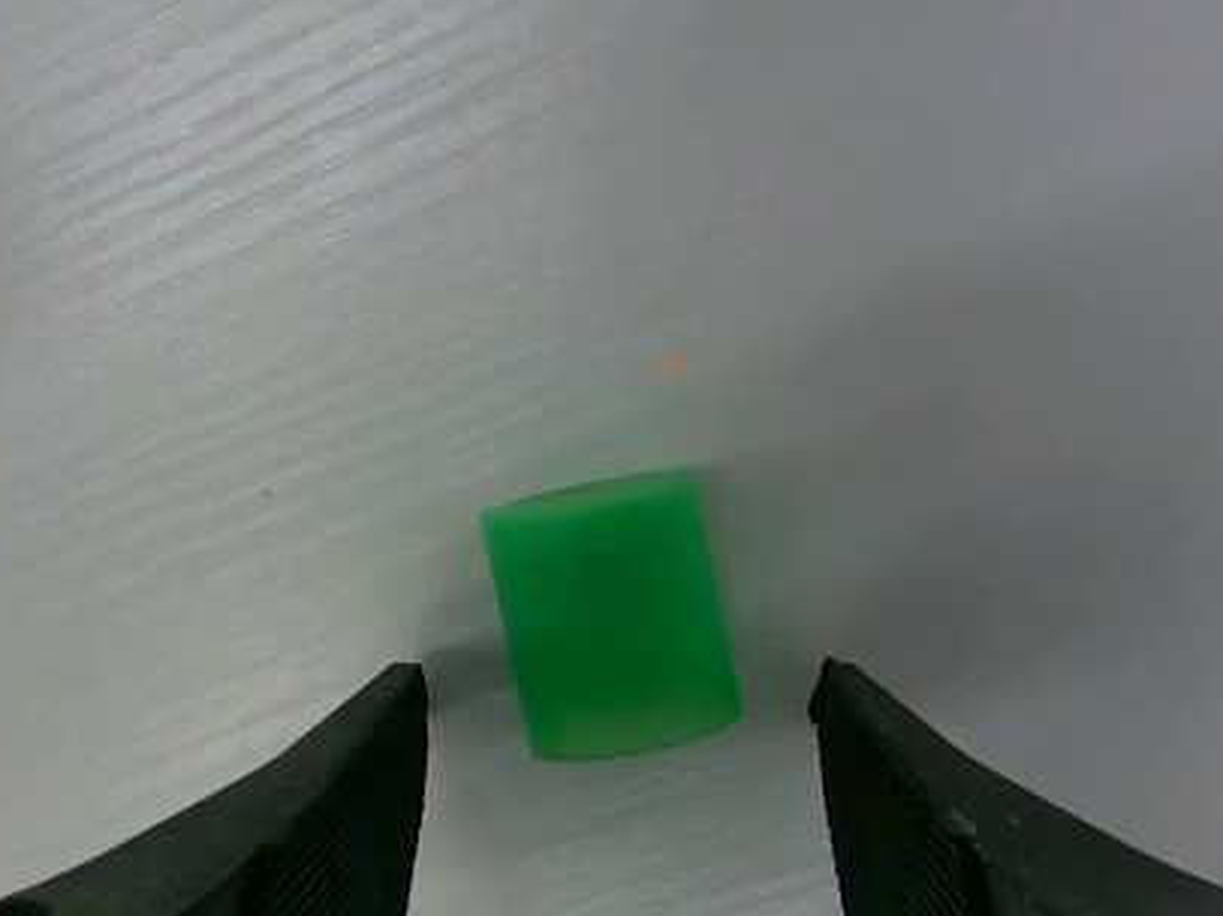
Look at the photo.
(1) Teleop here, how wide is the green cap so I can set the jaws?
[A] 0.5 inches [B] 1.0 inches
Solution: [B]
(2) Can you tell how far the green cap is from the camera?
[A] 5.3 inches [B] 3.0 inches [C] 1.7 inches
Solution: [A]
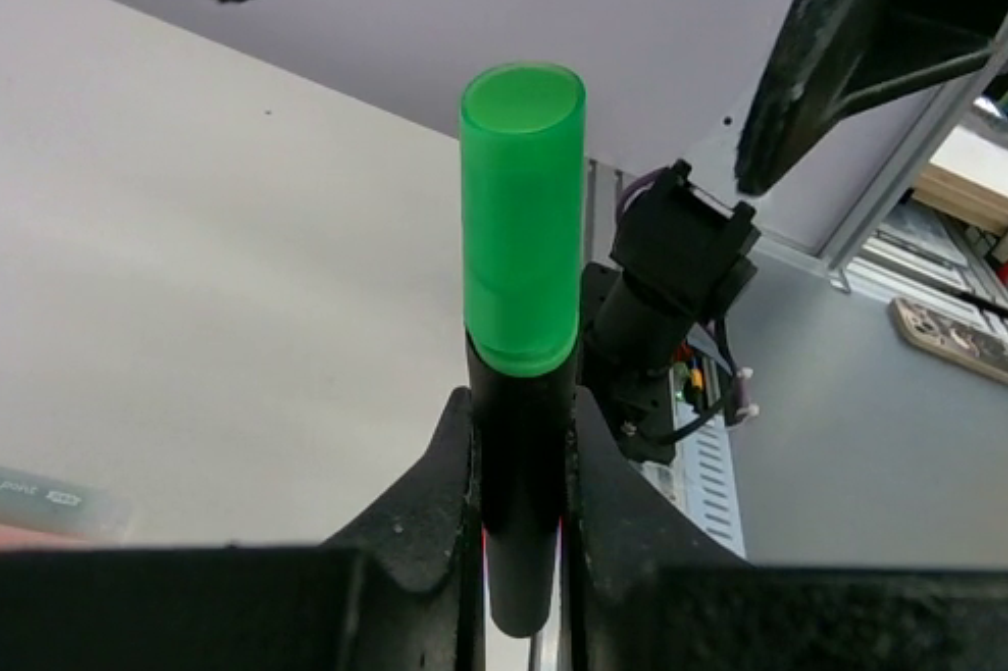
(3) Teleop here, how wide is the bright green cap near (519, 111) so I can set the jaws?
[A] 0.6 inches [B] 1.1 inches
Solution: [A]
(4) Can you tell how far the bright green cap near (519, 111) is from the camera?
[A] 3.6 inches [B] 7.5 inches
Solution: [A]
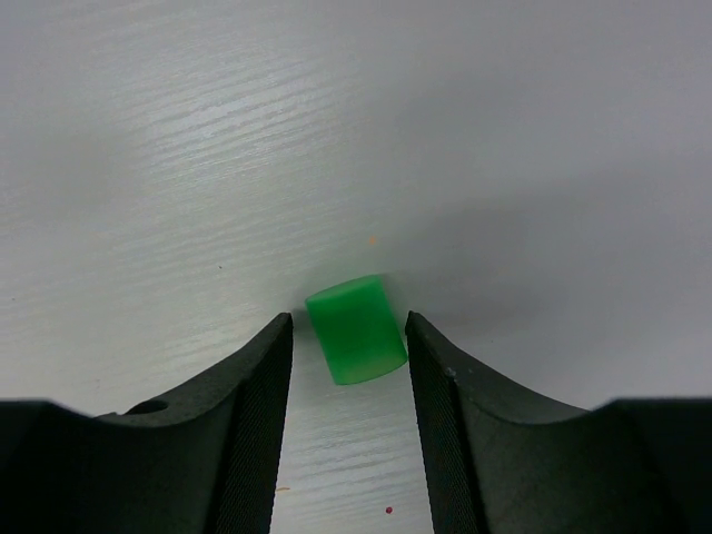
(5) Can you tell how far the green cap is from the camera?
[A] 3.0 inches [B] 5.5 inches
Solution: [B]
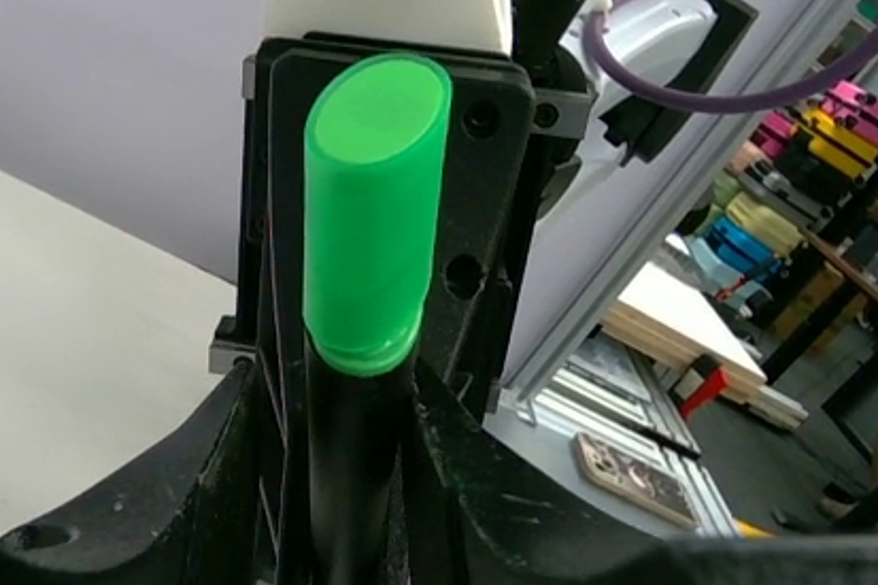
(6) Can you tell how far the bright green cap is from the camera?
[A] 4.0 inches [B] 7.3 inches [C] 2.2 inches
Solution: [A]
